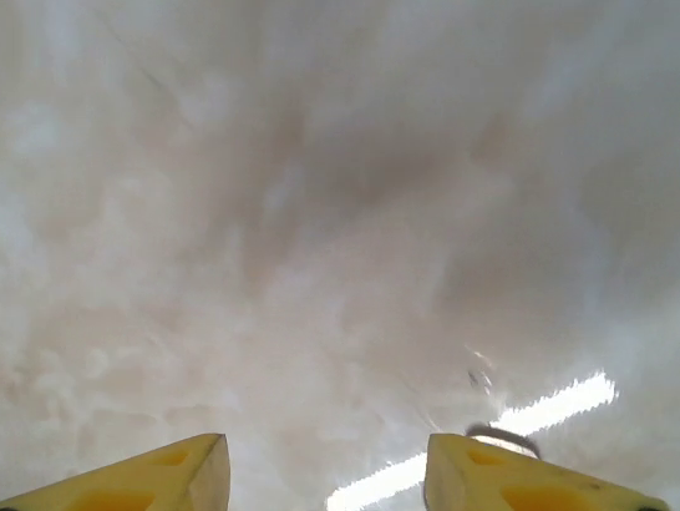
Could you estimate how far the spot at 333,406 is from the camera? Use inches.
Somewhere near 5.5 in.
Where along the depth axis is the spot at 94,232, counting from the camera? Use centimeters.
Maybe 14.9 cm.
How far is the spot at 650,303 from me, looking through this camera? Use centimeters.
Maybe 11.1 cm.
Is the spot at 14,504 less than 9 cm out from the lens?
Yes
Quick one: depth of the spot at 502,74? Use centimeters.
Maybe 10.9 cm.
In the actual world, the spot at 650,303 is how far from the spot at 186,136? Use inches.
That's roughly 4.8 in.
